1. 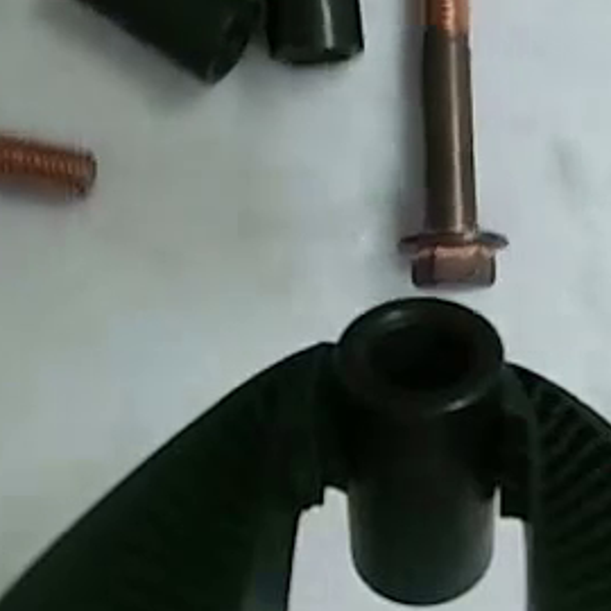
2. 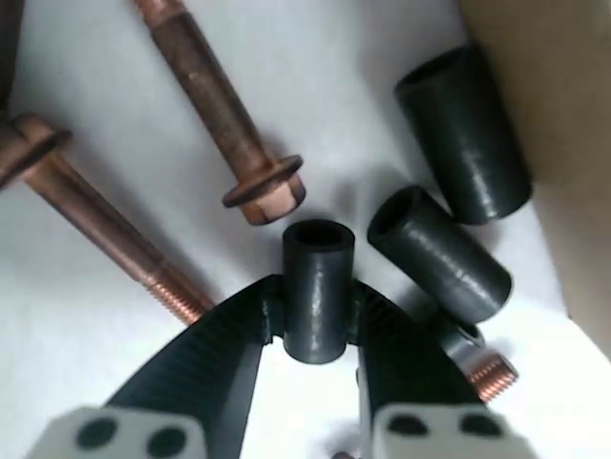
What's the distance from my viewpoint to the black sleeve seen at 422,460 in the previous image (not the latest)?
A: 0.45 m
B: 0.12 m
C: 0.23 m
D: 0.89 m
B
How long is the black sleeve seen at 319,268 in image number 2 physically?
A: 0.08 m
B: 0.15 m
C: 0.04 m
C
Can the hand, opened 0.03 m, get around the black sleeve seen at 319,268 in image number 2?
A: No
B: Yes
B
